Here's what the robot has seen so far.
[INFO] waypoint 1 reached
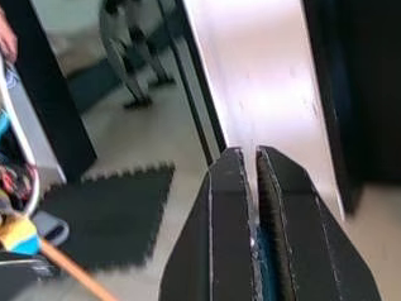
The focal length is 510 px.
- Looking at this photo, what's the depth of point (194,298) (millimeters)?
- Judging by eye, point (194,298) is 70 mm from the camera.
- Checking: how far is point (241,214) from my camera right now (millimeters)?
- In camera coordinates, point (241,214) has a depth of 83 mm.
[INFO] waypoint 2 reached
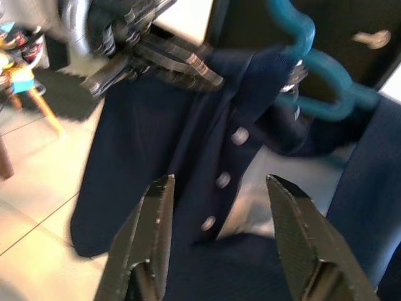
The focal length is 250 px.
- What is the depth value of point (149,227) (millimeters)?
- Seen from the camera, point (149,227) lies at a depth of 75 mm.
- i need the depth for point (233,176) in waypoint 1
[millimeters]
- The distance between the lens and point (233,176) in waypoint 1 is 91 mm.
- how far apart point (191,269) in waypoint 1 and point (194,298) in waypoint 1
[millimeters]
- A string stretched from point (191,269) in waypoint 1 to point (194,298) in waypoint 1 would measure 5 mm.
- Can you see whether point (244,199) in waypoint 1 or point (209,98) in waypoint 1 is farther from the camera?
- Ranking point (244,199) in waypoint 1 and point (209,98) in waypoint 1 by depth, the farther comes out as point (209,98) in waypoint 1.
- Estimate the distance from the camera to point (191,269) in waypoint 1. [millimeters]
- The z-distance from the camera to point (191,269) in waypoint 1 is 75 mm.
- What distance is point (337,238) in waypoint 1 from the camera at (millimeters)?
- The depth of point (337,238) in waypoint 1 is 85 mm.
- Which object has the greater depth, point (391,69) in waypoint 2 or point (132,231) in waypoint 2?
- Depth comparison of point (391,69) in waypoint 2 and point (132,231) in waypoint 2: the farther is point (391,69) in waypoint 2.
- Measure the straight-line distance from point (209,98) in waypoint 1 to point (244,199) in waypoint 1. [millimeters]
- From point (209,98) in waypoint 1 to point (244,199) in waypoint 1 it is 1324 mm.
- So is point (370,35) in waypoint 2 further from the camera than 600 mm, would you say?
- yes
